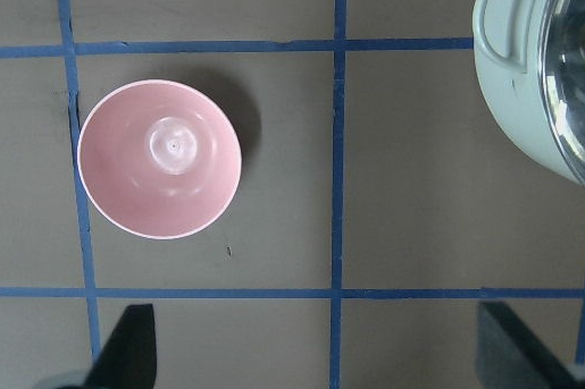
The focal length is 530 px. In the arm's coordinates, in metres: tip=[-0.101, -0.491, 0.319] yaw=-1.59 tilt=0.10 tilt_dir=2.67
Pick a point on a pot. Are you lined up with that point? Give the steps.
Pot: pixel (514, 79)
Where the gripper would land: (300, 121)
Error right in the picture ≈ 0.154 m
Error up in the picture ≈ 0.045 m
Picture right, in the arm's axes = (cos(yaw), sin(yaw)) = (cos(-1.59), sin(-1.59)) = (-0.019, -1.000)
Picture up, in the arm's axes = (-sin(yaw), cos(yaw)) = (1.000, -0.019)
Move = error right × picture right + error up × picture up = 0.154 × (-0.019, -1.000) + 0.045 × (1.000, -0.019) = (0.042, -0.155) m
Target = tip + move = (-0.101, -0.491) + (0.042, -0.155) = (-0.059, -0.646) m
Length of the move = √(0.042² + (-0.155)²) = 0.161 m
Lined up (within 0.02 m)? 0.161 ≥ 0.02, so no
